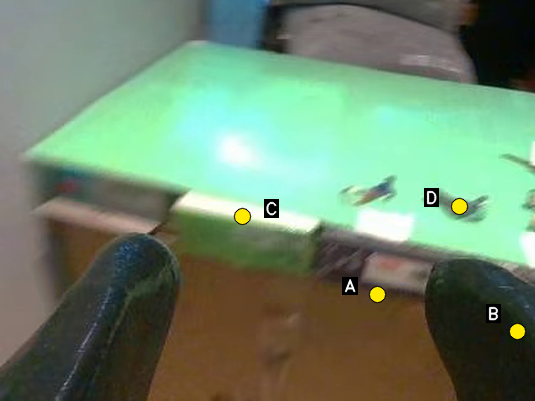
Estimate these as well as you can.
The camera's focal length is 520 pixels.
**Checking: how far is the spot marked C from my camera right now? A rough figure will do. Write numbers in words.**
forty-five centimetres

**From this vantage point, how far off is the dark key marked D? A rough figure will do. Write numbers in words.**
forty-nine centimetres

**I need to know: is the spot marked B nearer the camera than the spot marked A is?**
yes

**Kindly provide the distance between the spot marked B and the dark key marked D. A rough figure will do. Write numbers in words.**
forty-five centimetres

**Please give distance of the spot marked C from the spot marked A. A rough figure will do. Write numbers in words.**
fourteen centimetres

